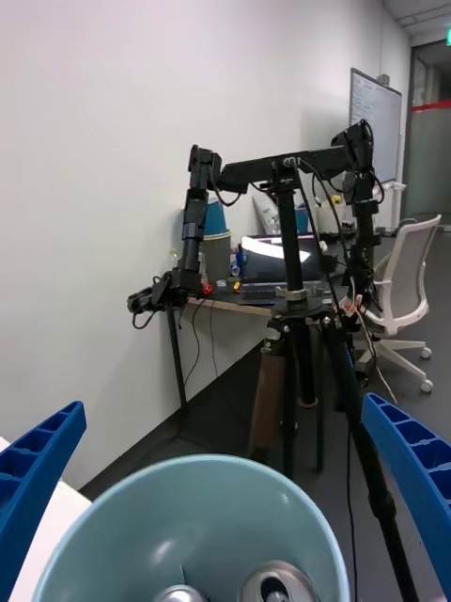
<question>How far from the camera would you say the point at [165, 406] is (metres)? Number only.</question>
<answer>1.89</answer>
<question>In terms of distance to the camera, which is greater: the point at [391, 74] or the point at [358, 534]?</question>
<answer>point at [391, 74]</answer>
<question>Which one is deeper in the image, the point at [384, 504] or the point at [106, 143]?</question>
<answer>point at [106, 143]</answer>
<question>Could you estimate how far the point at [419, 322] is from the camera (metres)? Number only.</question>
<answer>2.87</answer>
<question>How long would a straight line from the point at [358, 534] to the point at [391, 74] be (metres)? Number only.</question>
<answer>5.32</answer>
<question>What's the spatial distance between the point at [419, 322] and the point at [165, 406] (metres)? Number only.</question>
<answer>2.11</answer>
